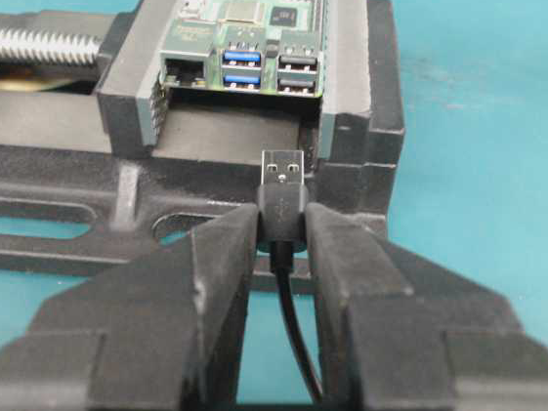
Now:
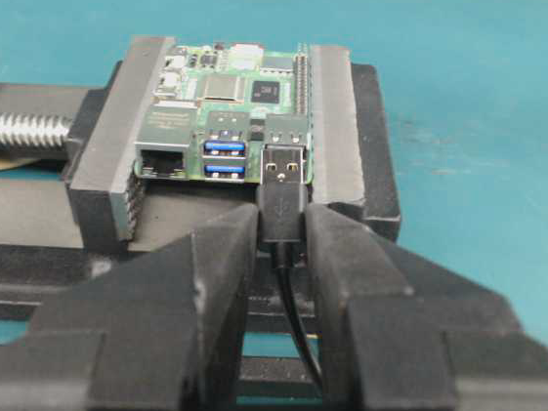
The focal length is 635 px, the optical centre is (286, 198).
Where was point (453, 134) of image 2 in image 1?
[466, 72]
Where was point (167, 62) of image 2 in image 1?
out of view
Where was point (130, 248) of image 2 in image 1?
[154, 155]
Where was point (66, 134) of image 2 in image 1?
[97, 51]
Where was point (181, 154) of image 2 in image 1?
[202, 64]
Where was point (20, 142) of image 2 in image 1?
[54, 58]
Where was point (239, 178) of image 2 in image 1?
[255, 88]
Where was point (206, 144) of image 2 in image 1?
[225, 55]
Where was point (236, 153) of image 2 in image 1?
[253, 64]
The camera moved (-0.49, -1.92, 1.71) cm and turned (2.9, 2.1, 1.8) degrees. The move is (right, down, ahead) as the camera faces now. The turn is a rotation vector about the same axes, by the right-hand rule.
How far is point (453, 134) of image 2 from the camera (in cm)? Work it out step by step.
Match in image 1: (466, 72)
Lens distortion: small
With the camera's turn undone = (466, 72) rotated by (-2.9, -2.1, -1.8) degrees = (436, 101)
Parallax in y = 101 - 134 = -33 px
Pixels from centre = 101 - 198 = -97 px
Depth = (focal length · move down - pixels from centre · move ahead) / parallax = (635 · (-1.92) - (-97) · 1.71) / (-33) = (-1219.2 - (-165.87)) / (-33) = -1053.33 / (-33) = 31.9 cm
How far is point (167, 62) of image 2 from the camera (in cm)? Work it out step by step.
Match in image 1: out of view, so can't triangulate
Depth ≈ 25.0 cm
